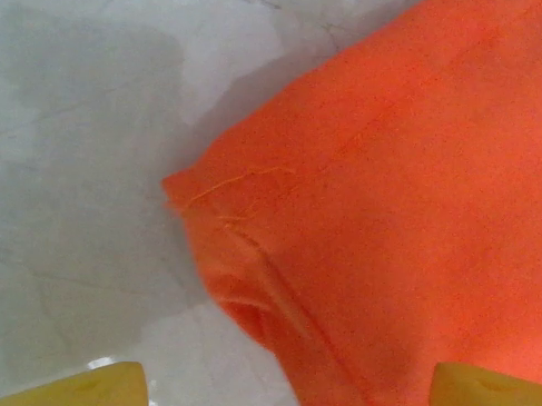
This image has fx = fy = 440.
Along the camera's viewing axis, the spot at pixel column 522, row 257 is 133 mm out.
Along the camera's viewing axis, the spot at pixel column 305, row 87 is 96 mm out.
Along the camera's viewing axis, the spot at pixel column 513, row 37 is 116 mm out.
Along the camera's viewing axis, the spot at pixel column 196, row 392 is 112 mm out.
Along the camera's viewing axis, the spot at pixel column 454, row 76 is 111 mm out.
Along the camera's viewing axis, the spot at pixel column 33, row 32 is 82 mm out.
